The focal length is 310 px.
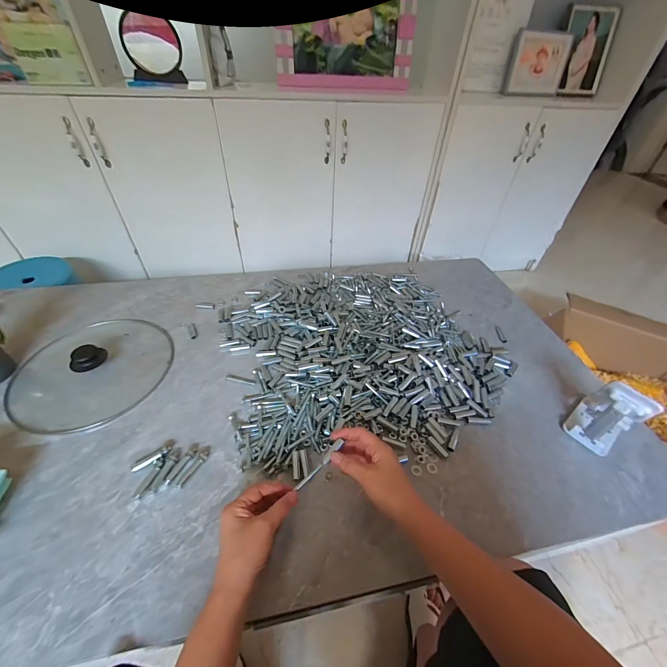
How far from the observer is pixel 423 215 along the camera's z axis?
1440 mm

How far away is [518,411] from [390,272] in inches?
18.53

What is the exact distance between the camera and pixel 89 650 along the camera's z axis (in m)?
0.32

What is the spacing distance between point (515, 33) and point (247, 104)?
1.03m

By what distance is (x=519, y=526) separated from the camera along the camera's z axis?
0.42 metres

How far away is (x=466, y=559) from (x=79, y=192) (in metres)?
1.54

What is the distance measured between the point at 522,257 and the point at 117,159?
1957 millimetres

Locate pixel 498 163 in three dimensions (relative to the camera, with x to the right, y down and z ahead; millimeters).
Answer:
(745, -766, 1383)

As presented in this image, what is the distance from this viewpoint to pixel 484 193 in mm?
1494

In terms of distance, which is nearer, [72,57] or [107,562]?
[107,562]

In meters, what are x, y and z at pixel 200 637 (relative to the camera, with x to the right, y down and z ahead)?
(-0.120, 0.274, 0.276)

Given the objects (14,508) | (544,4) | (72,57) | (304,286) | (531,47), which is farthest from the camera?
(544,4)

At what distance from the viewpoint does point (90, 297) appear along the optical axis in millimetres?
757

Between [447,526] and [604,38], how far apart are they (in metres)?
1.91

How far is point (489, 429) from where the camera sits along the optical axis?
0.52 m

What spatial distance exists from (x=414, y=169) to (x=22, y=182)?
1.50m

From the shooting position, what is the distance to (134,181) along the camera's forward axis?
3.667ft

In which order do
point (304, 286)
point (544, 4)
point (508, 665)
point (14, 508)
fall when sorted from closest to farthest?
point (508, 665) → point (14, 508) → point (304, 286) → point (544, 4)

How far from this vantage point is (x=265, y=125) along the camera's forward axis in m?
1.09

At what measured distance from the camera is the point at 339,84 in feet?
3.84

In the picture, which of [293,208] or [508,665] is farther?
[293,208]

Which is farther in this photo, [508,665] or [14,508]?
[14,508]

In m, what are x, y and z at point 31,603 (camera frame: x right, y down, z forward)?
(-0.337, 0.301, 0.342)
